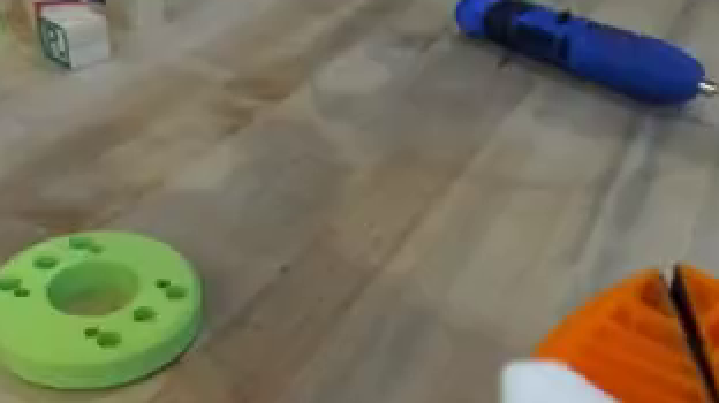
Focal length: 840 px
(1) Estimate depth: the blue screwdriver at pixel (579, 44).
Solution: Approx. 64.8cm.
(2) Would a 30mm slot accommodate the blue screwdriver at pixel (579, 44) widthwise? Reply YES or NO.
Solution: NO.
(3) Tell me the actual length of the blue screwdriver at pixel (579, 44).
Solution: Approx. 21.0cm.
